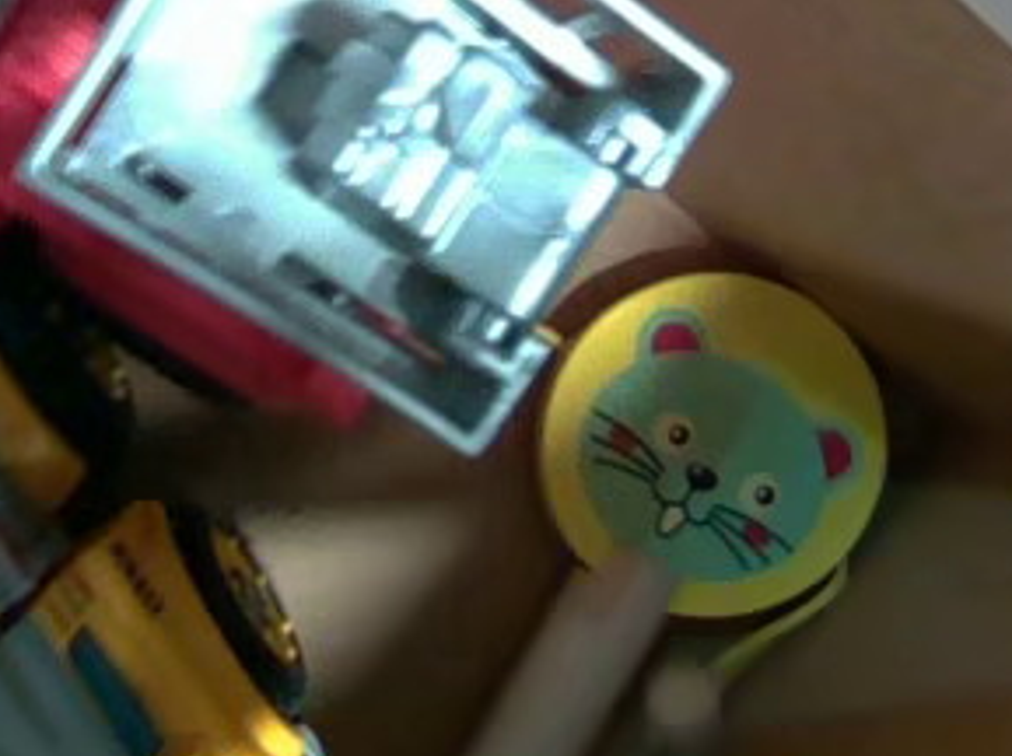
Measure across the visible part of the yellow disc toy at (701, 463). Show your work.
Real size: about 4.4 cm
Edge pixels: (651, 555), (796, 295)
Size in the image = sqrt((796 - 651)^2 + (555 - 295)^2) = 298 px
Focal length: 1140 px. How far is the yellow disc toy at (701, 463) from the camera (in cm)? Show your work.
Depth = focal length * real size / size in the image = 1140 * 4.4 / 298 = 16.8 cm
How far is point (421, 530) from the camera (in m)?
0.172
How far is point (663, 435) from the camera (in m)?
0.168
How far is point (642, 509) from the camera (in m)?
0.169
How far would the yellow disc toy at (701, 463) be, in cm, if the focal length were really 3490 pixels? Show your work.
Depth = focal length * real size / size in the image = 3490 * 4.4 / 298 = 51.5 cm
